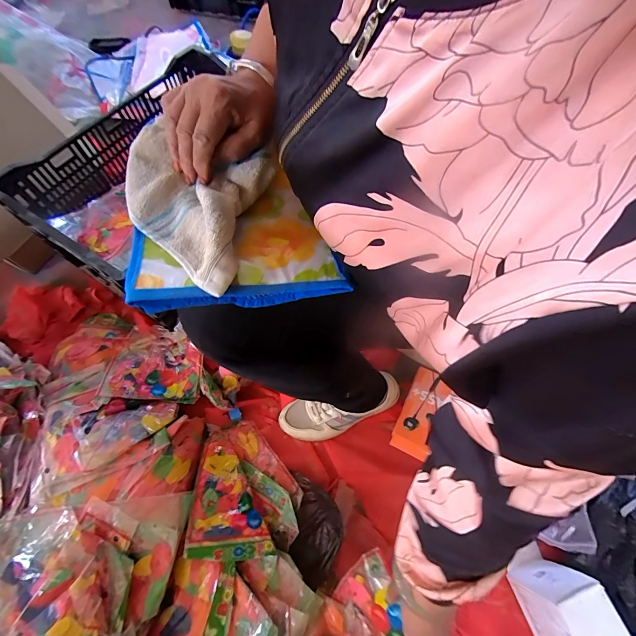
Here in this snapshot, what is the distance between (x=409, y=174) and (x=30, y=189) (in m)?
0.855

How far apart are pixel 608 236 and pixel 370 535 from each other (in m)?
0.611

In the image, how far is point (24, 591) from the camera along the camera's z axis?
50.6 centimetres

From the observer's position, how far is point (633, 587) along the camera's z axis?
0.454m

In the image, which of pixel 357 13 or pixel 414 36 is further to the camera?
pixel 357 13

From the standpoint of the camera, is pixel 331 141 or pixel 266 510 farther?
pixel 266 510

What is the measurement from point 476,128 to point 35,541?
76.7 cm

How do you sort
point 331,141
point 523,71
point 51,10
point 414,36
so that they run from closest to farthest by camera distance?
point 523,71
point 414,36
point 331,141
point 51,10

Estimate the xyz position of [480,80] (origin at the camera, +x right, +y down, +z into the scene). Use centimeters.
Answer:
(6.6, -9.6, 13.4)

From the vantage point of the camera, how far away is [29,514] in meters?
0.542

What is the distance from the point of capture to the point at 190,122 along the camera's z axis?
1.012ft

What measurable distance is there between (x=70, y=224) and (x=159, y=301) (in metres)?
0.708

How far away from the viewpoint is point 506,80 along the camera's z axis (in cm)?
12.4

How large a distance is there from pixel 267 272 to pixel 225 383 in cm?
42.2

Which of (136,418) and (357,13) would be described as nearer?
(357,13)

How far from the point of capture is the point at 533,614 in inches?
20.13

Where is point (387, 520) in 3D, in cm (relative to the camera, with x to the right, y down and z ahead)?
(12.3, 35.8, 58.5)

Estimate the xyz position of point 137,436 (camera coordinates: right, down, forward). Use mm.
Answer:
(-322, 211, 589)

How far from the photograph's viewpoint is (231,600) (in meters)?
0.505

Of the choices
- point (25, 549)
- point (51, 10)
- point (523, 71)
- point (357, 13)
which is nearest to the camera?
point (523, 71)

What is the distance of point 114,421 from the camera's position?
1.976 feet

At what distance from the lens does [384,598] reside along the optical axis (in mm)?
453

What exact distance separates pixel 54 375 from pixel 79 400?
0.097 m
